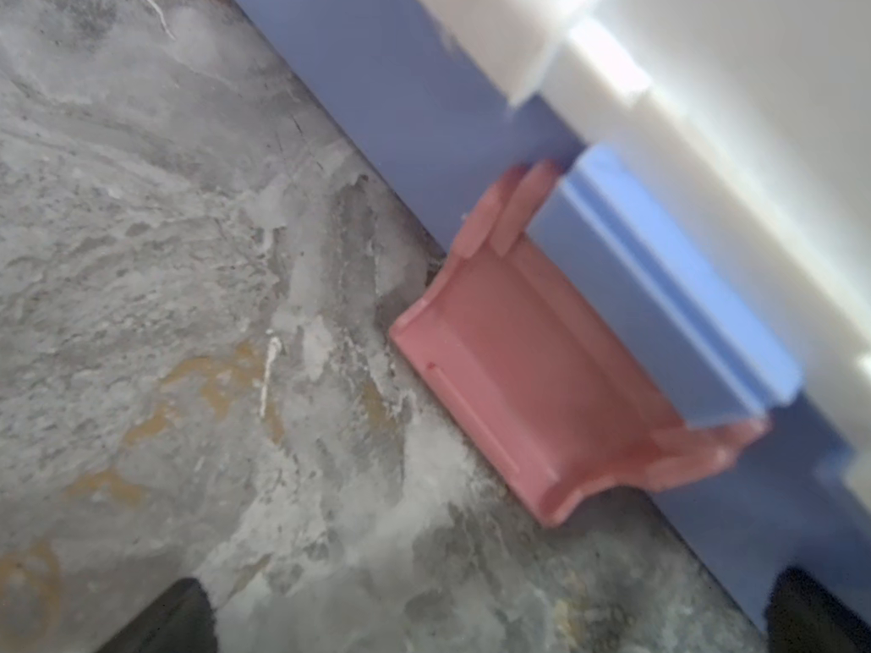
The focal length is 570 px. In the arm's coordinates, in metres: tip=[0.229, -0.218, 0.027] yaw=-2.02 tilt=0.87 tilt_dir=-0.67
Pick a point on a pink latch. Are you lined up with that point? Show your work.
Pink latch: at (553, 374)
Spot straight below the gripper: (459, 597)
Error right in the picture ≈ 0.012 m
Error up in the picture ≈ 0.036 m
Picture right, in the arm's axes = (cos(yaw), sin(yaw)) = (cos(-2.02), sin(-2.02)) = (-0.434, -0.901)
Picture up, in the arm's axes = (-sin(yaw), cos(yaw)) = (0.901, -0.434)
Move = error right * picture right + error up * picture up = 0.012 * (-0.434, -0.901) + 0.036 * (0.901, -0.434) = (0.027, -0.026) m
New position = tip + move = (0.229, -0.218) + (0.027, -0.026) = (0.256, -0.244) m
Length of the move = sqrt(0.027^2 + (-0.026)^2) = 0.037 m
Lined up (within 0.02 m)? 0.037 >= 0.02, so no
